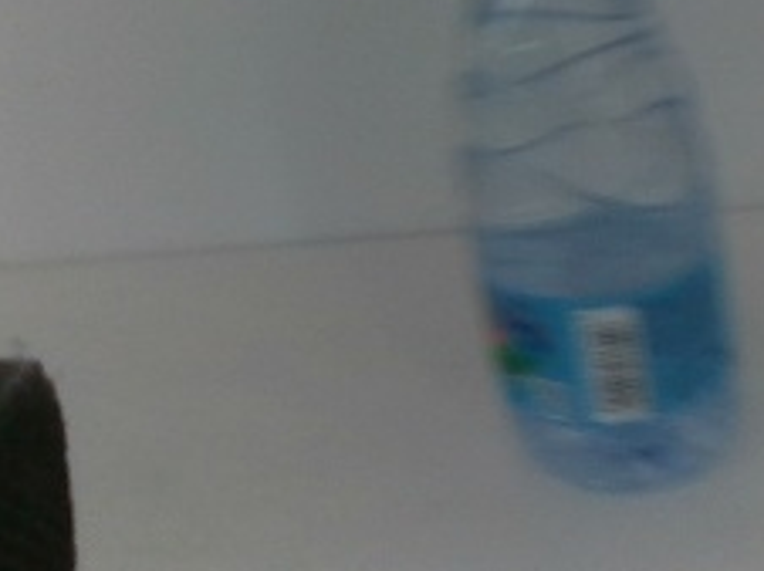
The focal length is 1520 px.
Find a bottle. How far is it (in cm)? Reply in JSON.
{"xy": [583, 167], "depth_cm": 37.9}
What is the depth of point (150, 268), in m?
0.583
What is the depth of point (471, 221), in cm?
40.2
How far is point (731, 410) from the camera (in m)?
0.420
